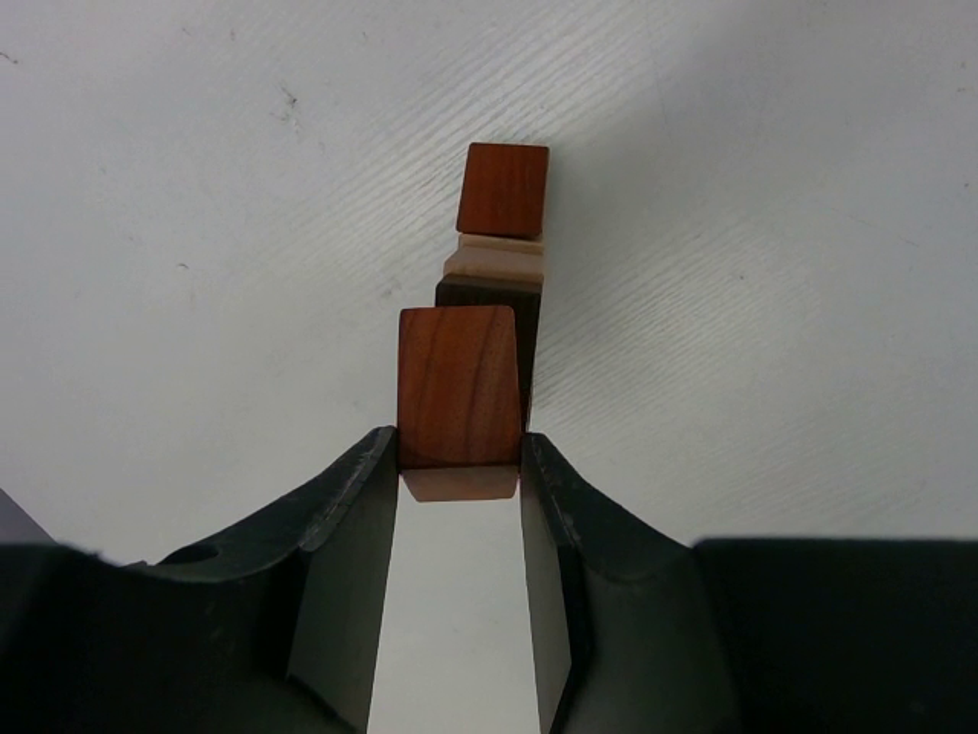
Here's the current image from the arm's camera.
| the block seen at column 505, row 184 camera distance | 212 mm |
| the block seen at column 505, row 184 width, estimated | 29 mm |
